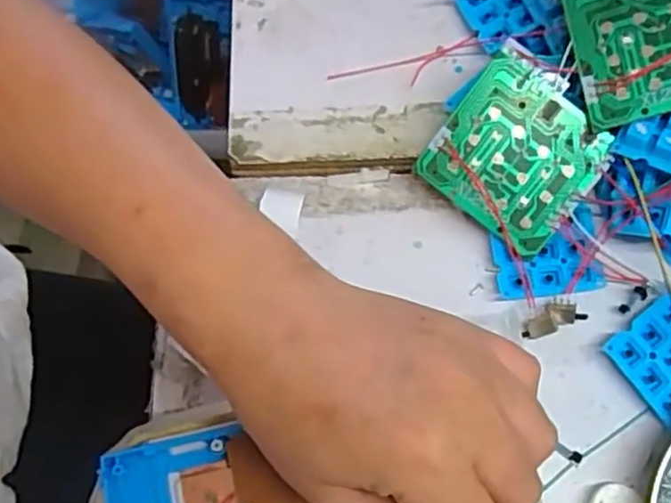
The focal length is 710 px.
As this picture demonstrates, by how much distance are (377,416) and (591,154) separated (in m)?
0.182

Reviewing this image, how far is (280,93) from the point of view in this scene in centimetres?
37.7

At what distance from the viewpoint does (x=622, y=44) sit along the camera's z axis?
317 mm

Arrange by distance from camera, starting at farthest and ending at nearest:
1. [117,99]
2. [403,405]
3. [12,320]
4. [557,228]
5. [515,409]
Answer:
[12,320], [557,228], [117,99], [515,409], [403,405]

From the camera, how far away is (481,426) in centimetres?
22.5

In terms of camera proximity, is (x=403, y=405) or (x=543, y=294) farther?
(x=543, y=294)

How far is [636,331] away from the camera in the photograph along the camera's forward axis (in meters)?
0.320

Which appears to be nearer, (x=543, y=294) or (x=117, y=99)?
(x=117, y=99)

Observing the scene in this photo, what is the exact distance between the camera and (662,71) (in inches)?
12.24

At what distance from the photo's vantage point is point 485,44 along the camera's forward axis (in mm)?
369

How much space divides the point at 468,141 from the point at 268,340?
0.518ft

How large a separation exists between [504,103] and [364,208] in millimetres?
85

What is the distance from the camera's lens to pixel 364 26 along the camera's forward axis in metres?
0.389

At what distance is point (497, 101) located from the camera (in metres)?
0.336

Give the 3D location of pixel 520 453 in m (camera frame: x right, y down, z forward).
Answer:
(0.064, 0.070, 0.236)

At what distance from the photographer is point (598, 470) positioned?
30.6 cm

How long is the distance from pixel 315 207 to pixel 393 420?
0.172 meters

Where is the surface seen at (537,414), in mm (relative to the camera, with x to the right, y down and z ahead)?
(74, 60, 251)

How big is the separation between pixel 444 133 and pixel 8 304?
0.821ft

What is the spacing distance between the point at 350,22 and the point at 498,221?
13.8cm

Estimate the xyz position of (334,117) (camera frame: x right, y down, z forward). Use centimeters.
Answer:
(0.1, -6.7, 37.0)

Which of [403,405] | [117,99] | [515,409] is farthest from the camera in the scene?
[117,99]

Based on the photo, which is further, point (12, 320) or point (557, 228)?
point (12, 320)
